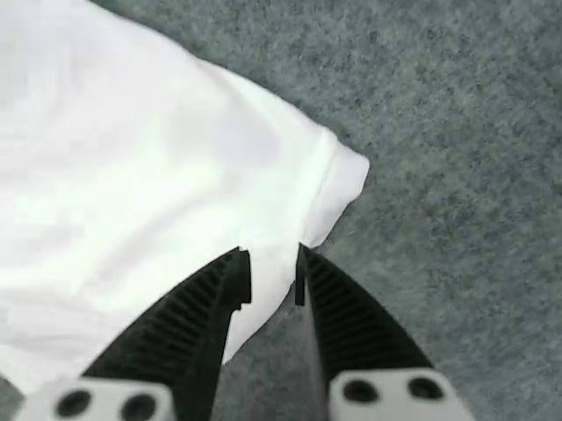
Can you tell how much farther the camera is from the spot at pixel <228, 398> than from the spot at pixel <261, 234>? -> 1.6 in
how far away is the spot at pixel <255, 62> from the camera in this shot -> 6.5 in
How far is the spot at pixel <182, 178> located from the spot at pixel <228, 398>? -> 5.4 in
How far apart are the spot at pixel <261, 234> and the spot at pixel <121, 315> in real space, point to point? -> 3.4 in
If I'm looking through this camera, how far away is the spot at pixel <394, 188>? -> 7.4 in
distance from camera to the spot at pixel <182, 178>? -> 7.1 in
How much distance separates the camera from the spot at pixel <225, 177>? -> 7.2 in
